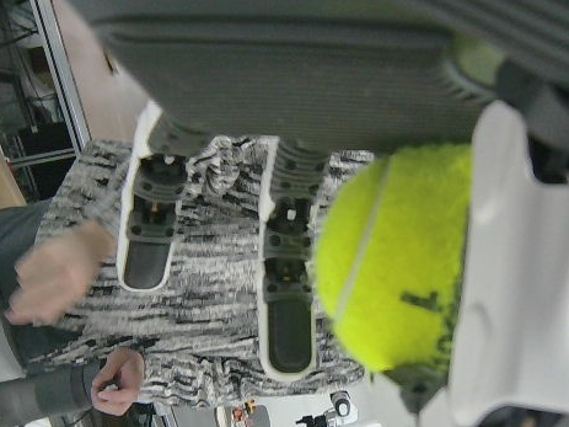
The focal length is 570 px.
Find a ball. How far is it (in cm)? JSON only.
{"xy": [397, 257], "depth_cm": 10.4}
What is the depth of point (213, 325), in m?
1.085
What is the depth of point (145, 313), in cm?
105.6
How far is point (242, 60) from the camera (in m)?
0.081
